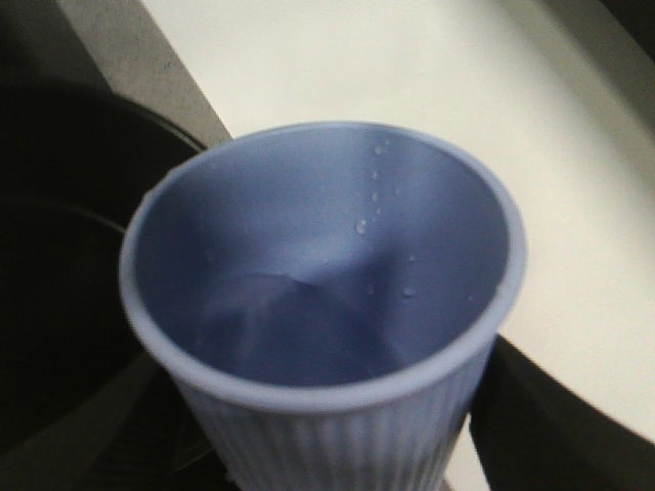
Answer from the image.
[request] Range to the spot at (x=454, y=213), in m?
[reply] 0.139
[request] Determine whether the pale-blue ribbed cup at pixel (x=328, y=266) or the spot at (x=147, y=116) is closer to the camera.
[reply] pale-blue ribbed cup at pixel (x=328, y=266)
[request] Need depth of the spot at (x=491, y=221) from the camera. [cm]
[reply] 12.4
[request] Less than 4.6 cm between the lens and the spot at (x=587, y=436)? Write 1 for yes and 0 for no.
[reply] 0
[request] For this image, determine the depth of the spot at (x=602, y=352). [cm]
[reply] 37.1
